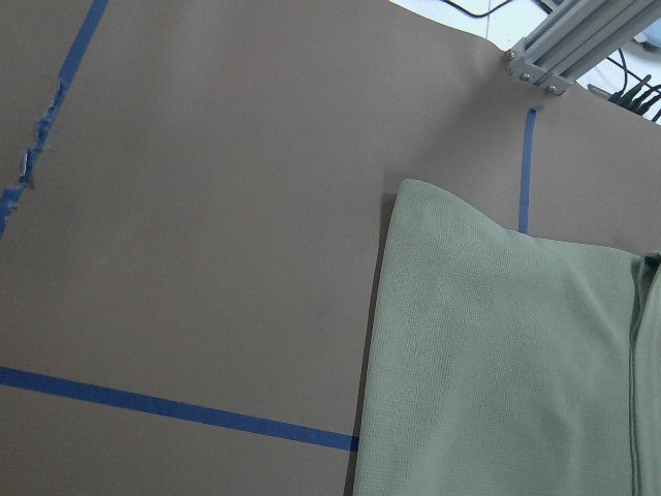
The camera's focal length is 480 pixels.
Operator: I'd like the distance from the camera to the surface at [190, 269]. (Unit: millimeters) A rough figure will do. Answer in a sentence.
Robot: The estimated depth of the surface at [190, 269] from the camera is 336 mm.
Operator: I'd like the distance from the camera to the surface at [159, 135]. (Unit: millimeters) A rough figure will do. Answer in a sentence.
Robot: The estimated depth of the surface at [159, 135] from the camera is 355 mm.
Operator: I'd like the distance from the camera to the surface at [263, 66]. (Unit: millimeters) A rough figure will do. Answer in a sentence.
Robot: The estimated depth of the surface at [263, 66] from the camera is 401 mm.
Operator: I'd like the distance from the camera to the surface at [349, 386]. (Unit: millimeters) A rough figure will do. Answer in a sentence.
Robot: The estimated depth of the surface at [349, 386] from the camera is 350 mm.
